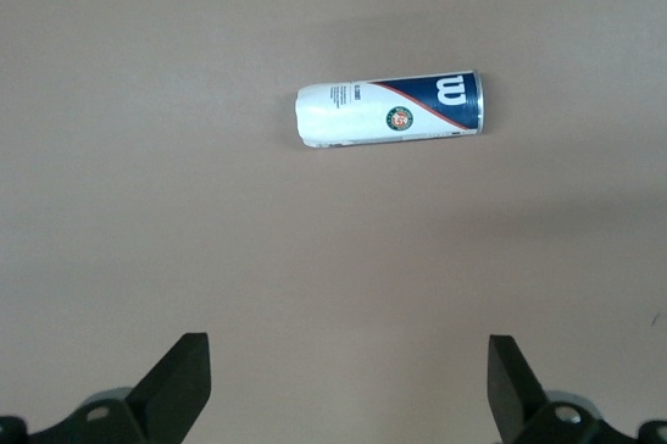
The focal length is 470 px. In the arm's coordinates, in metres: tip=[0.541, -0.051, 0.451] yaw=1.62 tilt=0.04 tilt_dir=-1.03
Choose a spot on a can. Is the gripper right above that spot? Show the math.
Can: pixel (437, 105)
Spot straight below the gripper: (384, 193)
Offset right in the image ≈ 0.061 m
Offset up in the image ≈ 0.108 m
Image right, in the arm's axes = (cos(yaw), sin(yaw)) = (cos(1.62), sin(1.62)) = (-0.049, 0.999)
Image up, in the arm's axes = (-sin(yaw), cos(yaw)) = (-0.999, -0.049)
Move = offset right × image right + offset up × image up = 0.061 × (-0.049, 0.999) + 0.108 × (-0.999, -0.049) = (-0.111, 0.056) m
New position = tip + move = (0.541, -0.051) + (-0.111, 0.056) = (0.430, 0.005) m
Length of the move = √((-0.111)² + 0.056²) = 0.124 m
Lined up (within 0.02 m)? 0.124 ≥ 0.02, so no
